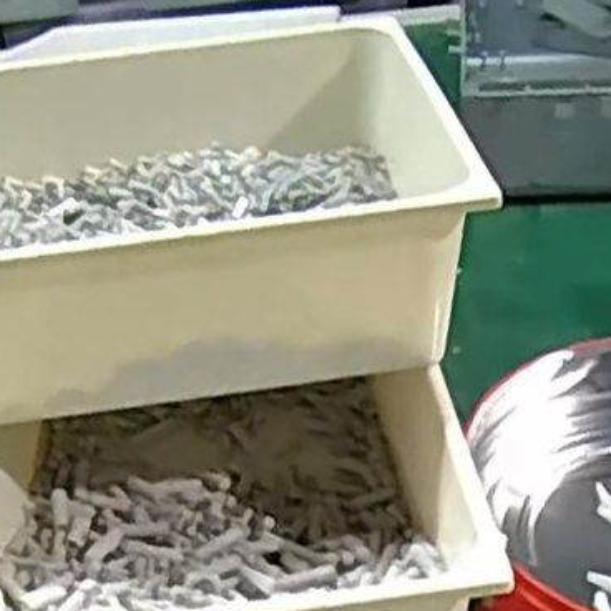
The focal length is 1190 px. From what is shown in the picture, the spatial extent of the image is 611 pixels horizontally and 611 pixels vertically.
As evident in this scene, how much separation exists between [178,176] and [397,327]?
0.219m

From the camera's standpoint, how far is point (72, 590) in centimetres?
61.5

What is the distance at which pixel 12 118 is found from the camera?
77.4 centimetres

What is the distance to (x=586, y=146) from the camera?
98.2cm

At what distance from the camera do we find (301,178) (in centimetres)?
78.6

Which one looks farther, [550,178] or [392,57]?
[550,178]

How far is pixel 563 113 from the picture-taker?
96.0 cm

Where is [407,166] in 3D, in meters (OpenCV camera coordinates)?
(0.069, -0.093, 0.799)

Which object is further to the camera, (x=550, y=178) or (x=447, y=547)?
(x=550, y=178)

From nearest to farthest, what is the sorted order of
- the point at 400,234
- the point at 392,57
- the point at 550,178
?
the point at 400,234 → the point at 392,57 → the point at 550,178

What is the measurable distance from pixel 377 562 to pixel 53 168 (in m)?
0.350

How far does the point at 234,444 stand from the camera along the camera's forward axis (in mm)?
780

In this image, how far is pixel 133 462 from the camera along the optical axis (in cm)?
77.5

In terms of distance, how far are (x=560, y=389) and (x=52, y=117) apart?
38.5 centimetres

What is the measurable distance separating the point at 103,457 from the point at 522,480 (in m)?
0.276

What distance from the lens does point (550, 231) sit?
0.966 metres

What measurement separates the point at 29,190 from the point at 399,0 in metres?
0.674

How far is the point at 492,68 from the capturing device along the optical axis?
1.172 metres

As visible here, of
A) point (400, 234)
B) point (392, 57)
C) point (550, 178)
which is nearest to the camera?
point (400, 234)

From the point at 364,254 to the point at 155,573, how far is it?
0.674ft

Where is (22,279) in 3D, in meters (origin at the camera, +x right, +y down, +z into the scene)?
(-0.138, -0.013, 0.579)

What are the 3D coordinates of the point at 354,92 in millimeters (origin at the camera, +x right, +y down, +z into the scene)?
(33, -144, 799)

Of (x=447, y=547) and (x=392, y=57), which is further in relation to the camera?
(x=392, y=57)
